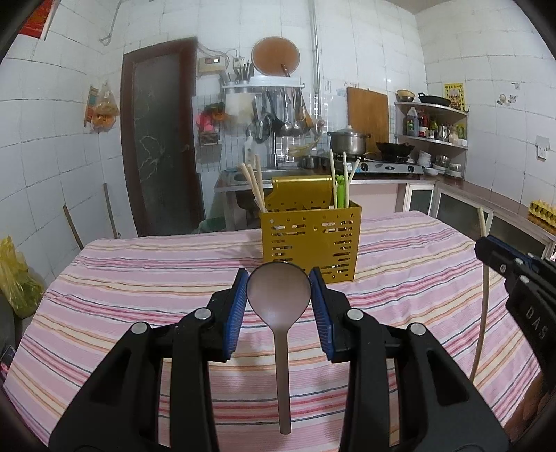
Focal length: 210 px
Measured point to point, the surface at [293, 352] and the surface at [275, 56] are 173.0 centimetres apart.
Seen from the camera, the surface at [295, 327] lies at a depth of 25.2 centimetres.
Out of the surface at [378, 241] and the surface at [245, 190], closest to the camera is the surface at [378, 241].
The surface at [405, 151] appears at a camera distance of 129.6 centimetres.
